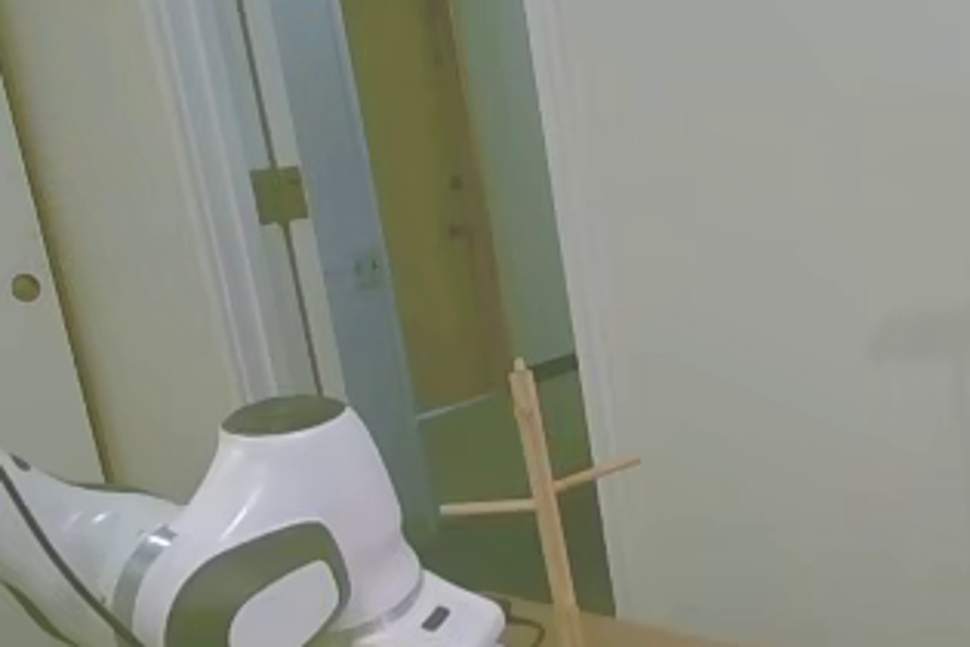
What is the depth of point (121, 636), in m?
0.638
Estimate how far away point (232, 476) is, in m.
0.655
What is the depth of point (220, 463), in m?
0.663
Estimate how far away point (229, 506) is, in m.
0.646
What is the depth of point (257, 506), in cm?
65.0
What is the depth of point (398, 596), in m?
0.728
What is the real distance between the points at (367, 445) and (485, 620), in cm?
13.1
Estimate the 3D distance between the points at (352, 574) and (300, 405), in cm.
10.2
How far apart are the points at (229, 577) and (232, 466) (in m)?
0.068
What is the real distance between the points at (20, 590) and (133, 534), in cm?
7.4
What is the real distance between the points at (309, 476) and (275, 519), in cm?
3.0
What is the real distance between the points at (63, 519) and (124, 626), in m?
0.084
